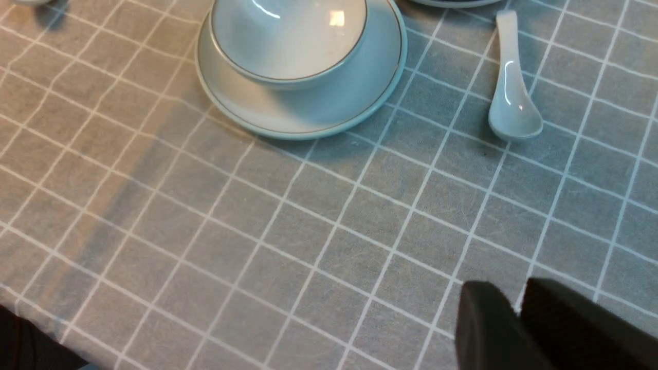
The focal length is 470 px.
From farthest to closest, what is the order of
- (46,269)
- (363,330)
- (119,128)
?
(119,128) > (46,269) > (363,330)

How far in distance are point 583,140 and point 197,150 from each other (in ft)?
1.05

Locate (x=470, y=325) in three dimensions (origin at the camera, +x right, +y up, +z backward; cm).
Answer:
(2.6, -2.6, -9.4)

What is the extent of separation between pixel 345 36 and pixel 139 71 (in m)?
0.19

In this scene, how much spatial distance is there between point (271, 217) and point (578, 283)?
0.774 ft

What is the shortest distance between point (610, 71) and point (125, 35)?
1.433ft

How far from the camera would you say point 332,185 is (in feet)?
1.24

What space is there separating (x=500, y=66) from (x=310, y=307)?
25.8 cm

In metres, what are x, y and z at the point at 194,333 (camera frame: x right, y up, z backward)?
(-0.106, -0.103, -0.344)

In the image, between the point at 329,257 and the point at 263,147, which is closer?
the point at 329,257

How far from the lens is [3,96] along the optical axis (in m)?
0.42

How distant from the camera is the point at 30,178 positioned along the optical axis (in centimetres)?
39.2

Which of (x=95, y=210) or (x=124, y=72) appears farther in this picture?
(x=124, y=72)

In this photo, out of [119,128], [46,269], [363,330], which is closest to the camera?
[363,330]

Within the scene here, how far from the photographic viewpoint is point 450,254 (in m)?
0.36

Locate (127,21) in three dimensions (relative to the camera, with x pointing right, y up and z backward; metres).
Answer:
(-0.199, 0.163, -0.443)

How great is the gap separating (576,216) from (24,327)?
428 millimetres

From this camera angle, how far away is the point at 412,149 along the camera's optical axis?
0.39 meters

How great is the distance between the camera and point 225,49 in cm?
37.3

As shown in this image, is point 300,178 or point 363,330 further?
point 300,178

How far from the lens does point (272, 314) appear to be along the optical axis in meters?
0.35

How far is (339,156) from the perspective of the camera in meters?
0.39

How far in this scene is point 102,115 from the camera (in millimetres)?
410
